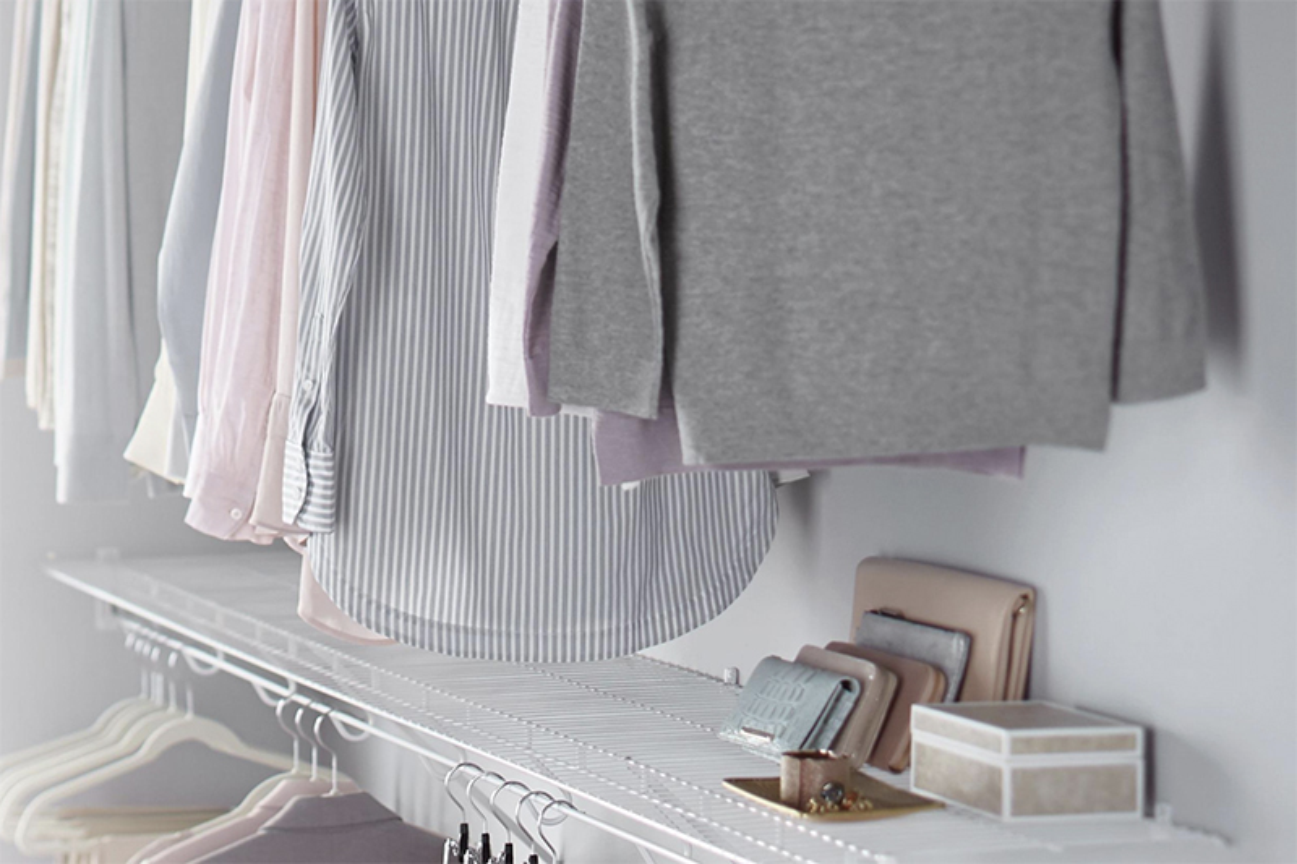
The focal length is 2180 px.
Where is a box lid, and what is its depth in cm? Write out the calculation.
Location: (1028, 728)
Edge pixels: (911, 718), (1142, 738)
Apparent size = √((1142 − 911)² + (738 − 718)²) = 232 px
True size ≈ 18.4 cm
Depth = focal length × true size / apparent size = 2180 × 18.4 / 232 = 172.9 cm
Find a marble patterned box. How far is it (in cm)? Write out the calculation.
Location: (1028, 761)
Edge pixels: (911, 746), (1143, 774)
Apparent size = √((1143 − 911)² + (774 − 746)²) = 234 px
True size ≈ 18.6 cm
Depth = focal length × true size / apparent size = 2180 × 18.6 / 234 = 173.3 cm
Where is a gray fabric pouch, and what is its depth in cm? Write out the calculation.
Location: (790, 709)
Edge pixels: (722, 727), (860, 691)
Apparent size = √((860 − 722)² + (727 − 691)²) = 143 px
True size ≈ 12.7 cm
Depth = focal length × true size / apparent size = 2180 × 12.7 / 143 = 193.6 cm
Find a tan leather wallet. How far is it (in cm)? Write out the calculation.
Location: (958, 611)
Edge pixels: (861, 561), (1030, 658)
Apparent size = √((1030 − 861)² + (658 − 561)²) = 195 px
True size ≈ 16.9 cm
Depth = focal length × true size / apparent size = 2180 × 16.9 / 195 = 188.9 cm
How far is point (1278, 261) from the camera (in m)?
1.657
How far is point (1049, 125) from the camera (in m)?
1.567
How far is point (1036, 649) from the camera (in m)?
1.887
